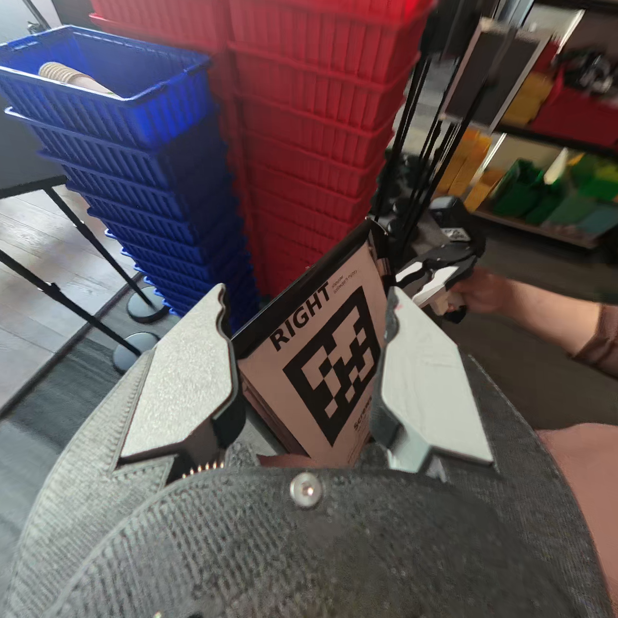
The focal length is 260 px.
Next: depth of point x=457, y=28 minus depth of point x=160, y=365.
[A] 225.8 centimeters
[B] 157.7 centimeters
[C] 110.0 centimeters
C
is point x=574, y=614 nearer to camera compared to point x=557, y=391
[A] No
[B] Yes
B
Camera distance of point x=89, y=452?
[A] 5.9 centimeters
[B] 10.3 centimeters
[C] 3.4 centimeters
A
How far does the camera sit from point x=173, y=426?
[A] 6.5 centimeters
[B] 3.6 centimeters
A
Along the viewing direction, how far away is point x=32, y=156?
[A] 136.3 centimeters
[B] 79.3 centimeters
B
